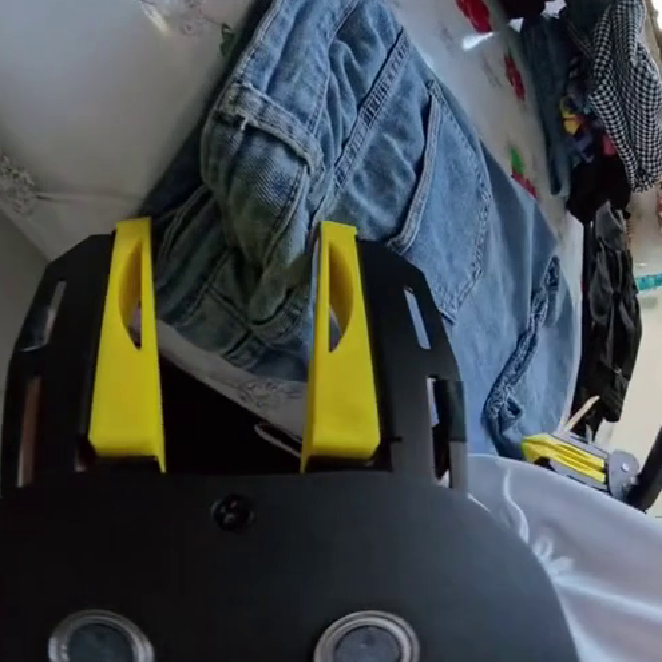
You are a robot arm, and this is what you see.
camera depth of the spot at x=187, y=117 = 15.6 cm.
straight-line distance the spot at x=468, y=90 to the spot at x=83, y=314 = 46.7 cm.
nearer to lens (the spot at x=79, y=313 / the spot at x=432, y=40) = The spot at x=79, y=313.
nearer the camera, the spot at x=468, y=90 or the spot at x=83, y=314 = The spot at x=83, y=314.
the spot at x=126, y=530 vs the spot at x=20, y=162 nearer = The spot at x=126, y=530.
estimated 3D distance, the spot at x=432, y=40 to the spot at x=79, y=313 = 42.3 cm.
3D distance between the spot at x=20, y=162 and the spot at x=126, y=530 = 16.4 cm.
